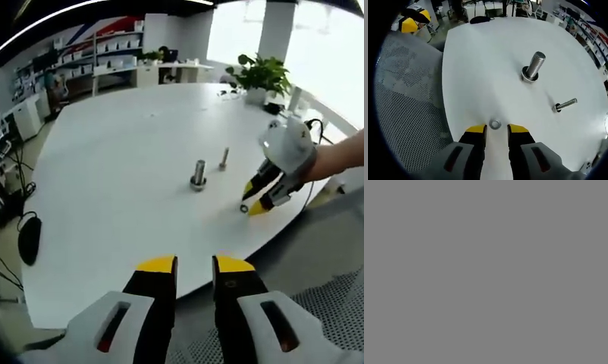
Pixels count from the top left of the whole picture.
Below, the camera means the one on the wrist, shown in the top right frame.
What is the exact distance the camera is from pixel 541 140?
107 millimetres

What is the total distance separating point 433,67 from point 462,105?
0.546ft

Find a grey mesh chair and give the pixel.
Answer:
[405,94]

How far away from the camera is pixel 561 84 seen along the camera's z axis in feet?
0.491

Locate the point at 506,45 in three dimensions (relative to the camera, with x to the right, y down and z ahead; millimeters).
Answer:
(39, -134, 205)

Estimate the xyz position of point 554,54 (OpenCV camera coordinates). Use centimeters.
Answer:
(21.3, -12.6, 19.5)

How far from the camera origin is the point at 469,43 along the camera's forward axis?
216 mm

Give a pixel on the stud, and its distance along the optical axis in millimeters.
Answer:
(533,67), 118 millimeters

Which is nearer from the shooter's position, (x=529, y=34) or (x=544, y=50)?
(x=544, y=50)

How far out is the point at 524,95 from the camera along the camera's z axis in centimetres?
14.3

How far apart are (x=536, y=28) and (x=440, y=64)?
1.554 feet

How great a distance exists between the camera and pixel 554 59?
183mm

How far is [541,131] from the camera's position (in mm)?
115

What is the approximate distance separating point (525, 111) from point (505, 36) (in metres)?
0.239

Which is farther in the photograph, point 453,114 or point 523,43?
point 523,43

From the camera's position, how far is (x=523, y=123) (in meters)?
0.123

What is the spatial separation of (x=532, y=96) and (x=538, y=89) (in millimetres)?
22

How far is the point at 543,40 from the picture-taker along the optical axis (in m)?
0.227

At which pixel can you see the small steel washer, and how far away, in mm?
(495,123), 125 mm

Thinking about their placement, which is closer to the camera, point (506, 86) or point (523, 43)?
point (506, 86)

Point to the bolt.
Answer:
[564, 105]
